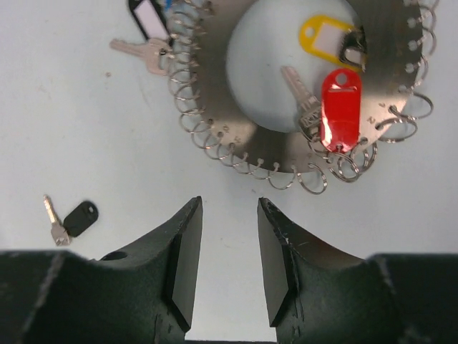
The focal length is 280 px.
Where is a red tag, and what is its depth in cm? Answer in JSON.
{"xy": [340, 93], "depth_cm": 16.1}
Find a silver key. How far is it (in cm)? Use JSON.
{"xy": [59, 234], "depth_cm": 27.5}
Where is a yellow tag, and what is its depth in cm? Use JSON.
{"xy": [322, 34], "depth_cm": 16.8}
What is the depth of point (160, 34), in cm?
19.9
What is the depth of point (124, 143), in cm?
23.0
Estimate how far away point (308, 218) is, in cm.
20.2
